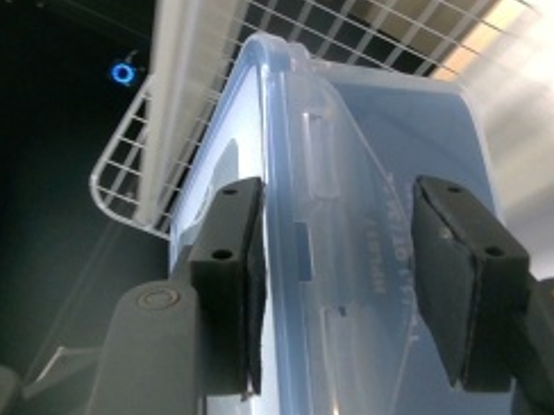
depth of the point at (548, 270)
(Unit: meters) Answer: 0.211 m
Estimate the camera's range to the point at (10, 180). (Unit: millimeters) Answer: 1324 mm
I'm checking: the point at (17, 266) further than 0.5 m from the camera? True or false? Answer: True
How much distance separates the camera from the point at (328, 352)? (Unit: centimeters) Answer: 9.2 cm
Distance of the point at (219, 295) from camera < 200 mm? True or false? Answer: True
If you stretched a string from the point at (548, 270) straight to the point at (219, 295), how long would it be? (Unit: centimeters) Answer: 18.6 cm
